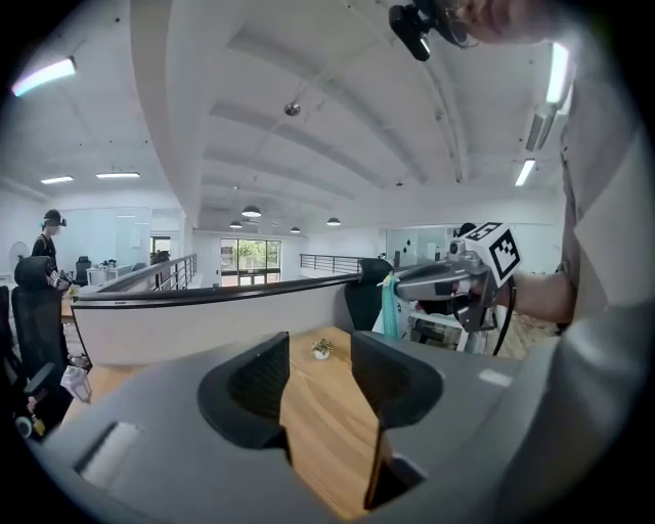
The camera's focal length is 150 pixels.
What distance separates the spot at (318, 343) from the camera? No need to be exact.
0.6 meters

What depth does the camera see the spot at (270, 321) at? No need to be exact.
0.7 meters

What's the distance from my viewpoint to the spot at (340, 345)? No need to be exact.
0.7 meters

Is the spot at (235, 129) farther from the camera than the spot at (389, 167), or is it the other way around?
the spot at (389, 167)

